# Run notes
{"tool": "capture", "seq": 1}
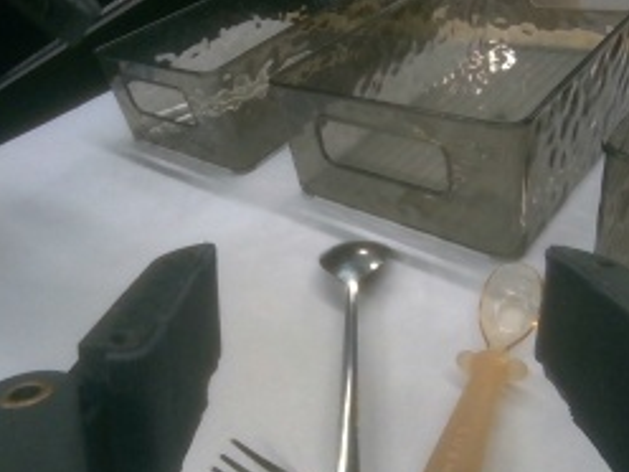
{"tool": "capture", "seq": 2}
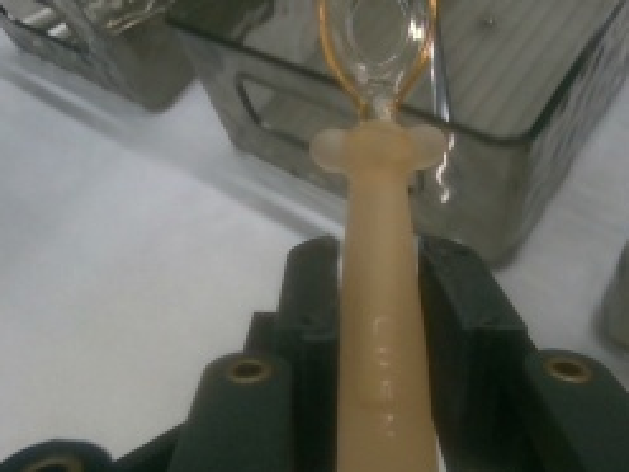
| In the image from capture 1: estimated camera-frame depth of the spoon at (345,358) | 23.0 cm |
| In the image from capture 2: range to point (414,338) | 8.0 cm |
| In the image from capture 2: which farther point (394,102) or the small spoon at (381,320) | point (394,102) |
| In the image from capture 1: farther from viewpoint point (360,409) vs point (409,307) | point (409,307) |
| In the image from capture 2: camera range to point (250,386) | 6.5 cm |
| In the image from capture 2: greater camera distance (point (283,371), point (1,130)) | point (1,130) |
